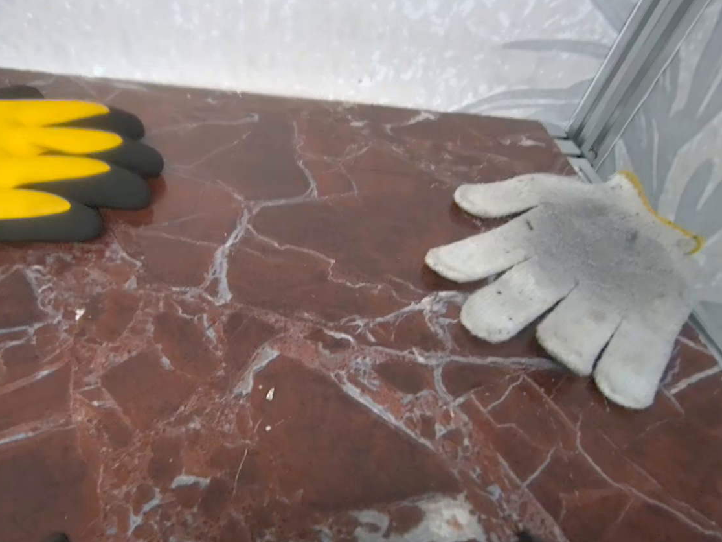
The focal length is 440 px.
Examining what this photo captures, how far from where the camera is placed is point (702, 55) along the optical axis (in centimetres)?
41.2

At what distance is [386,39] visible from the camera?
41.6 cm

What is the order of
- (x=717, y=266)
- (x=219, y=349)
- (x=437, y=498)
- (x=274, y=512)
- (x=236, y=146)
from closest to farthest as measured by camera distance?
(x=274, y=512) → (x=437, y=498) → (x=219, y=349) → (x=236, y=146) → (x=717, y=266)

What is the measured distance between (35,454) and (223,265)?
12.4cm

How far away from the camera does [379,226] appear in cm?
29.3

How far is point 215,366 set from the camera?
0.195 meters

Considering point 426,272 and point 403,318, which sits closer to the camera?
point 403,318

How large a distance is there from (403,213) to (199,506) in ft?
0.697

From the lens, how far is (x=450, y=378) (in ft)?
0.733

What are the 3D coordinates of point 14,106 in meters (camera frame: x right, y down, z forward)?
(-0.217, -0.097, 0.247)

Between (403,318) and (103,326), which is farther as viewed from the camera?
(403,318)

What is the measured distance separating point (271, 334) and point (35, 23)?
0.351 metres

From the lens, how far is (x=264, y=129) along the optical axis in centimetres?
34.3

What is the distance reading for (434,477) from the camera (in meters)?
0.186

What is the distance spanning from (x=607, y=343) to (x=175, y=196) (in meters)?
0.263

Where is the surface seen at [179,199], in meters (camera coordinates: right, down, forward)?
(-0.118, -0.042, 0.267)

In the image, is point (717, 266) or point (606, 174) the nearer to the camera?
point (717, 266)

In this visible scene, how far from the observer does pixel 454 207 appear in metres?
0.324

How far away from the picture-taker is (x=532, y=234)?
0.308 metres

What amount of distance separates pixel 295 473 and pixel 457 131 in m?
0.314

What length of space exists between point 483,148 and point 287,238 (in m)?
0.205

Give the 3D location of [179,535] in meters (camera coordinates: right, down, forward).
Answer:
(-0.066, 0.090, 0.145)

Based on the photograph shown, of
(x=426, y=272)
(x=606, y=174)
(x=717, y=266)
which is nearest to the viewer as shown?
(x=426, y=272)
